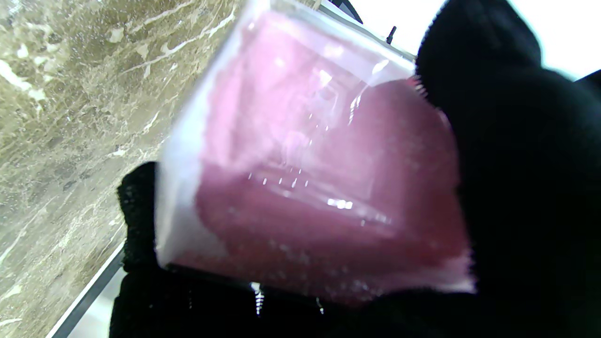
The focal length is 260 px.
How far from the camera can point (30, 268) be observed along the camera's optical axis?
250 mm

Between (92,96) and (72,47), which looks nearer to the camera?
(72,47)

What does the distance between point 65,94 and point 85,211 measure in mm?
160

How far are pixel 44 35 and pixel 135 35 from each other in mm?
73

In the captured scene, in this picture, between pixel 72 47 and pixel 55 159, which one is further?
pixel 55 159

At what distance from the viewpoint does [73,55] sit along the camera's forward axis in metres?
0.173

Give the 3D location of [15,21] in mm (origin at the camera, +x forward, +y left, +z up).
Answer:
(133, 148, 78)

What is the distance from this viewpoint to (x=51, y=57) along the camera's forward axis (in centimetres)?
16.1

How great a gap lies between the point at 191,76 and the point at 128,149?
0.120 metres

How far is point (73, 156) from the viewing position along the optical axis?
0.740 ft

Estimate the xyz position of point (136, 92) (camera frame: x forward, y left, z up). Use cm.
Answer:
(25.5, 15.5, 7.6)

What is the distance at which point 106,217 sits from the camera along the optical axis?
338 millimetres

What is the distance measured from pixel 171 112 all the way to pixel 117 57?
0.131m

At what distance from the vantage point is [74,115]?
0.202 meters

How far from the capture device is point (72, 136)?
21.2 cm

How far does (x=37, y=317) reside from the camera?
0.308m

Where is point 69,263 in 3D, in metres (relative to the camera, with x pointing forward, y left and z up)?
(0.314, 0.275, -0.119)

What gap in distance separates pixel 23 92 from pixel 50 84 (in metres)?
0.017

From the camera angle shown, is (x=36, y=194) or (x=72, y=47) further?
(x=36, y=194)

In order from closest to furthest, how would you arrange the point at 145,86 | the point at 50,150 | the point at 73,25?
the point at 73,25 → the point at 50,150 → the point at 145,86

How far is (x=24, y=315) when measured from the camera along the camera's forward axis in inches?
10.98

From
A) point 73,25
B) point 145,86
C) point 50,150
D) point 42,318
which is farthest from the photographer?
point 42,318

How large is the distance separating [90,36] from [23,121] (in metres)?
0.073
